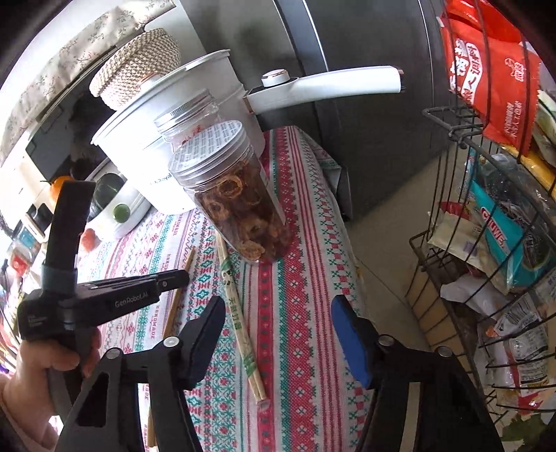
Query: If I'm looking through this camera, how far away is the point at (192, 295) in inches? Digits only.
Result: 8.1
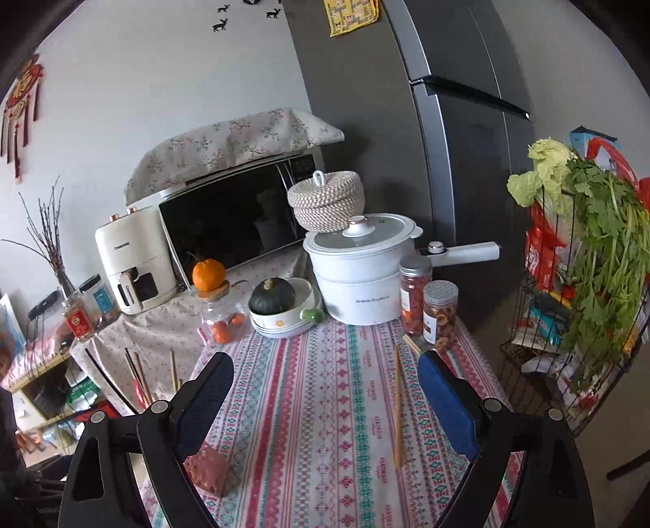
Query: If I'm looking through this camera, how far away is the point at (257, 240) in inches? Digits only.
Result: 26.4
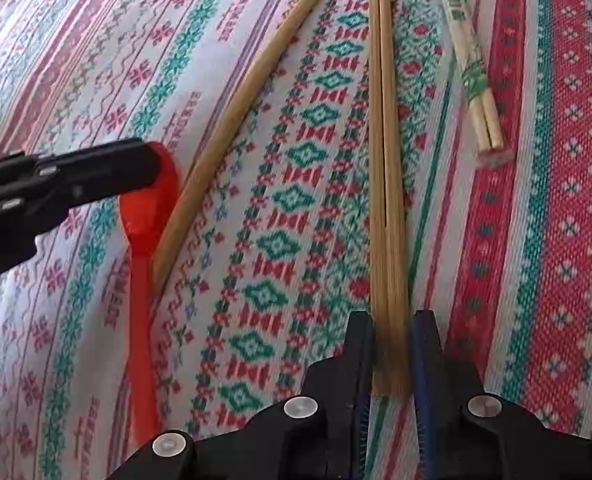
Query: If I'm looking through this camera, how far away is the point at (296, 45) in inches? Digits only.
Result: 7.1
